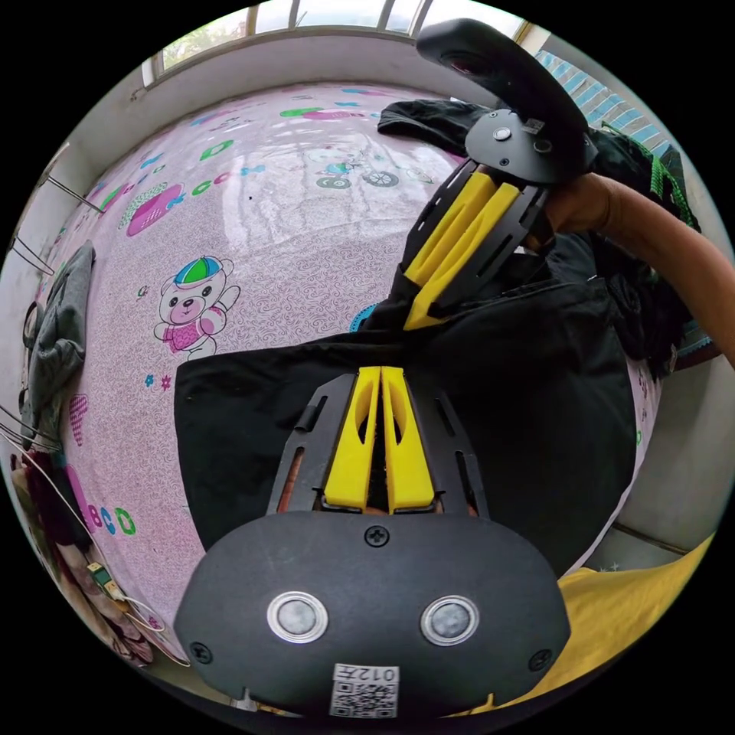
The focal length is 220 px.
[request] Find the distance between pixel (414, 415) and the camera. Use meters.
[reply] 0.09 meters
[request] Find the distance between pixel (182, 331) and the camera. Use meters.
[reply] 0.17 meters
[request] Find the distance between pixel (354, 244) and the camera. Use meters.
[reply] 0.22 meters
